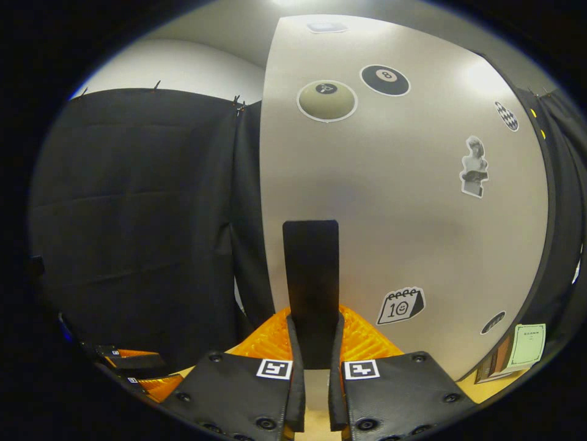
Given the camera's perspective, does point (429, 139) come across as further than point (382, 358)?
Yes

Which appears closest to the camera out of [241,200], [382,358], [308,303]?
[382,358]

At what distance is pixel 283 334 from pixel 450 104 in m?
0.23

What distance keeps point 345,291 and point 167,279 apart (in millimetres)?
668

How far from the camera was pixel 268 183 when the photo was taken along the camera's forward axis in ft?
0.44

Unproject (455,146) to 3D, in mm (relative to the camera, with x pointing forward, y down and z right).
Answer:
(103, -68, 123)

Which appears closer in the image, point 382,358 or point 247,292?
point 382,358

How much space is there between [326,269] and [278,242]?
0.155 ft

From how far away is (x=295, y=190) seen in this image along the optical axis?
0.429 ft

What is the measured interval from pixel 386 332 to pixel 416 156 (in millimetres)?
164

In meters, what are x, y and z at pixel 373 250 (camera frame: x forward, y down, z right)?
(0.125, 0.023, 0.055)

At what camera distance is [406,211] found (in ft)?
0.39

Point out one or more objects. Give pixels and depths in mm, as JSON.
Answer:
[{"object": "handle", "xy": [310, 275], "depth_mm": 98}, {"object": "door", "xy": [414, 202], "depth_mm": 116}]

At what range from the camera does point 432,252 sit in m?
0.12

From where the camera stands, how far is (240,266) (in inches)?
32.72

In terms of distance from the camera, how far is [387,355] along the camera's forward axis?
6.3 centimetres

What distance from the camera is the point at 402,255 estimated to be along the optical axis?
12.1 cm

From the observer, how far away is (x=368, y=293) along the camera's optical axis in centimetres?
12.9
